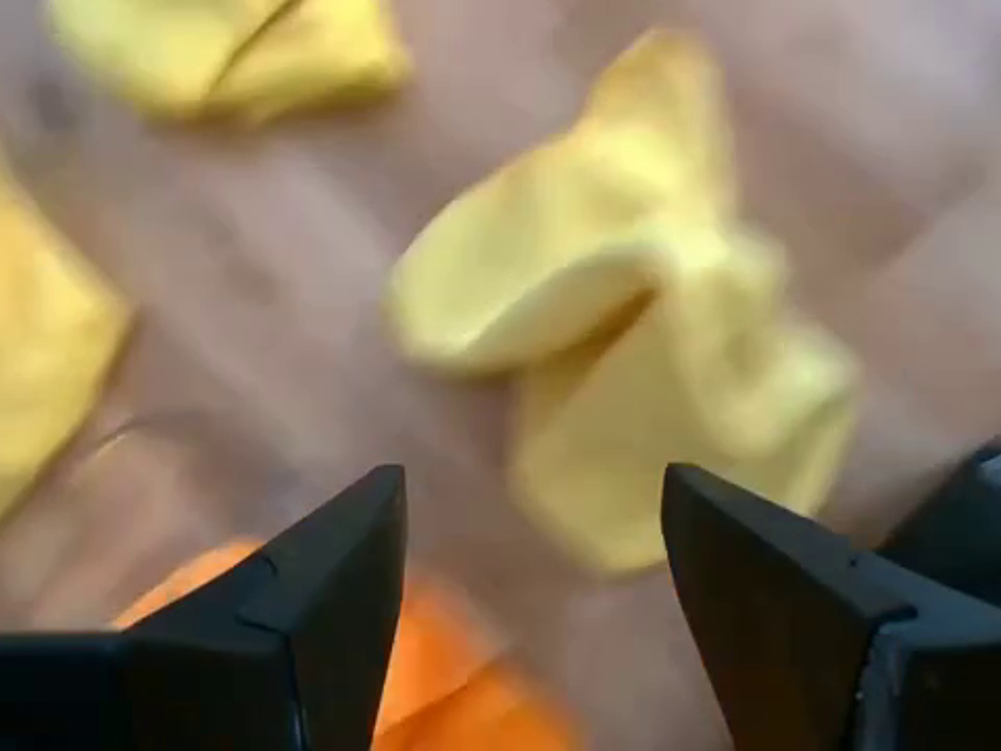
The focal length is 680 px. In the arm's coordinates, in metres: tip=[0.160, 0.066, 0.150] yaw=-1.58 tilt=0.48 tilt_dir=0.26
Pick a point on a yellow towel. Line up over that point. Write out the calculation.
Yellow towel: pixel (589, 280)
Spot straight below the gripper: (561, 470)
Error right in the picture ≈ 0.010 m
Error up in the picture ≈ 0.058 m
Picture right, in the arm's axes = (cos(yaw), sin(yaw)) = (cos(-1.58), sin(-1.58)) = (-0.009, -1.000)
Picture up, in the arm's axes = (-sin(yaw), cos(yaw)) = (1.000, -0.009)
Move = error right × picture right + error up × picture up = 0.010 × (-0.009, -1.000) + 0.058 × (1.000, -0.009) = (0.058, -0.011) m
Goal = tip + move = (0.160, 0.066) + (0.058, -0.011) = (0.218, 0.055) m
Distance to move = √(0.058² + (-0.011)²) = 0.059 m
Already lined up (within 0.02 m)? 0.059 ≥ 0.02, so no
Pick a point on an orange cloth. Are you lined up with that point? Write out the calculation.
Orange cloth: pixel (459, 706)
Spot straight below the gripper: (561, 470)
Error right in the picture ≈ -0.038 m
Error up in the picture ≈ -0.091 m
Picture right, in the arm's axes = (cos(yaw), sin(yaw)) = (cos(-1.58), sin(-1.58)) = (-0.009, -1.000)
Picture up, in the arm's axes = (-sin(yaw), cos(yaw)) = (1.000, -0.009)
Move = error right × picture right + error up × picture up = -0.038 × (-0.009, -1.000) + (-0.091) × (1.000, -0.009) = (-0.091, 0.039) m
Goal = tip + move = (0.160, 0.066) + (-0.091, 0.039) = (0.069, 0.105) m
Distance to move = √((-0.091)² + 0.039²) = 0.099 m
Lined up (within 0.02 m)? 0.099 ≥ 0.02, so no
